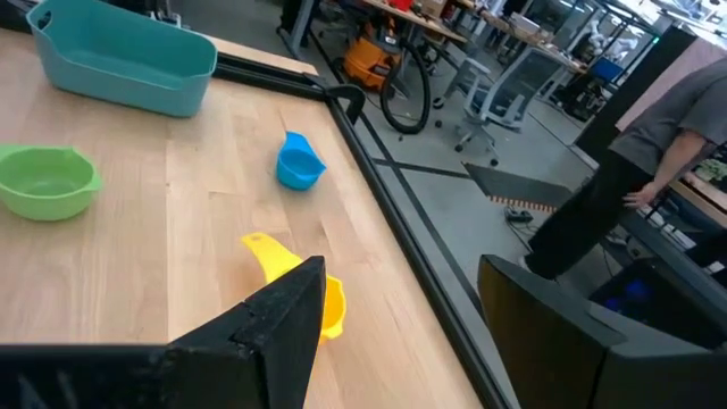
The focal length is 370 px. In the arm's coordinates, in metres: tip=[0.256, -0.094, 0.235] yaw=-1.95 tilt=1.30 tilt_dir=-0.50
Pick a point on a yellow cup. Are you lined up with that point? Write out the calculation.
Yellow cup: at (333, 308)
Where the gripper would land, going straight down: below the image
Offset right in the image ≈ 0.045 m
Offset up in the image ≈ 0.140 m
Image right, in the arm's axes = (cos(yaw), sin(yaw)) = (cos(-1.95), sin(-1.95)) = (-0.370, -0.929)
Image up, in the arm's axes = (-sin(yaw), cos(yaw)) = (0.929, -0.370)
Move = offset right * image right + offset up * image up = 0.045 * (-0.370, -0.929) + 0.140 * (0.929, -0.370) = (0.113, -0.094) m
Goal = tip + move = (0.256, -0.094) + (0.113, -0.094) = (0.369, -0.188) m
Distance to move = sqrt(0.113^2 + (-0.094)^2) = 0.147 m
Lined up (within 0.02 m)? 0.147 >= 0.02, so no
